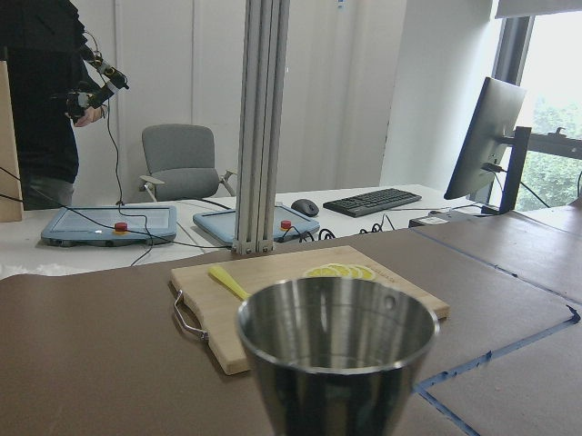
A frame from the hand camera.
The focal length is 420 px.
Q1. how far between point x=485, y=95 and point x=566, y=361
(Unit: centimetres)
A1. About 70.8 centimetres.

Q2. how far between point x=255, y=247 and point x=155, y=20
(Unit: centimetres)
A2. About 205.4 centimetres.

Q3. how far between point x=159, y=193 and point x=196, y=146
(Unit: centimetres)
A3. About 37.5 centimetres.

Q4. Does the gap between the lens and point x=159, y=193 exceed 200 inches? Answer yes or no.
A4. no

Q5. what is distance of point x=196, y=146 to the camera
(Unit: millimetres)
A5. 2445 millimetres, roughly.

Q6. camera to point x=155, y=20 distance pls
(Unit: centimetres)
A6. It's roughly 229.9 centimetres from the lens.

